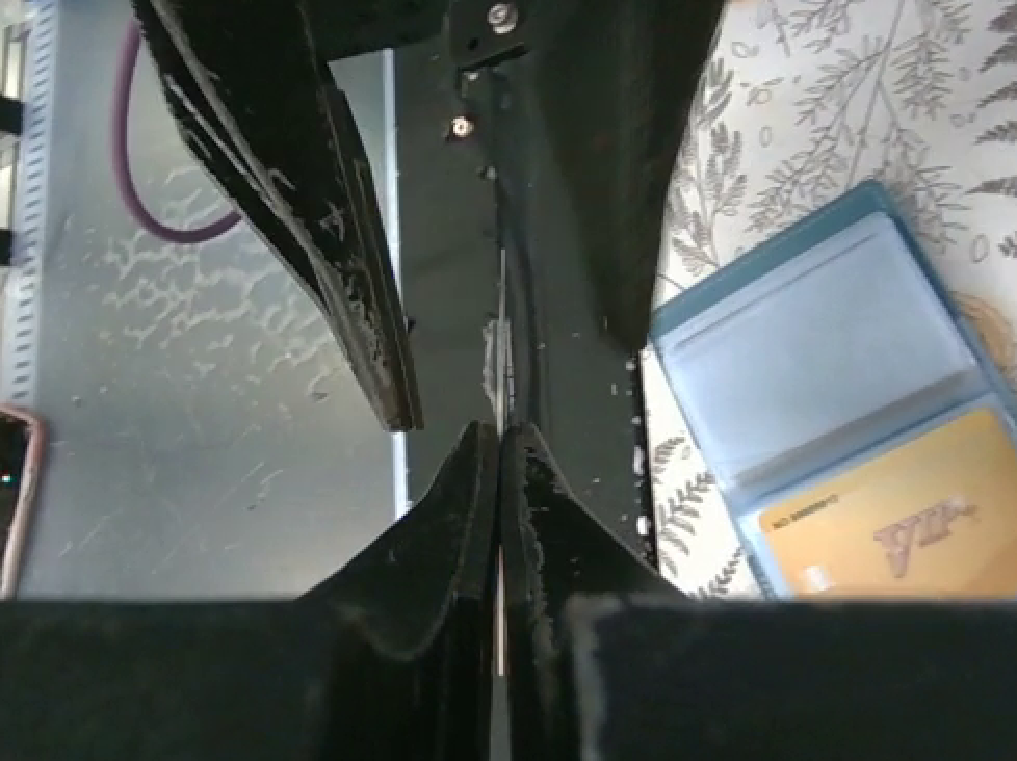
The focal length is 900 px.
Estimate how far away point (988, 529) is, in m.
0.277
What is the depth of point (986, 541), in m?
0.277
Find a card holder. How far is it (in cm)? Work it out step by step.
Position in the image: (870, 450)
Edge pixels: (750, 550), (1008, 390)
Size in pixels = √((1008 - 750)² + (550 - 390)²) = 304 px
Real size ≈ 10.0 cm
Distance from the camera = focal length · real size / size in pixels = 900 · 10.0 / 304 = 29.6 cm
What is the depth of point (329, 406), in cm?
46.0
